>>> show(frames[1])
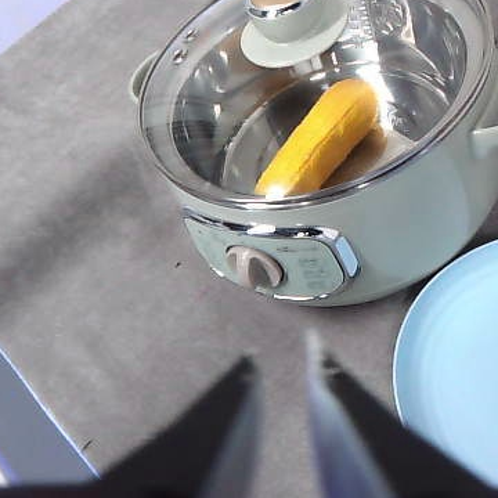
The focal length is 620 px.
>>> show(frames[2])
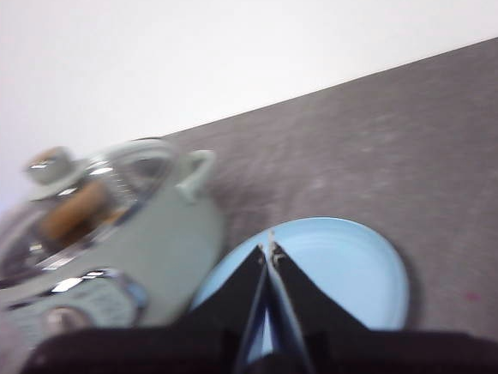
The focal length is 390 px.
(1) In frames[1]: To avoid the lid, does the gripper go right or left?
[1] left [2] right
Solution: 1
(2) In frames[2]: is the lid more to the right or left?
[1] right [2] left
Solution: 2
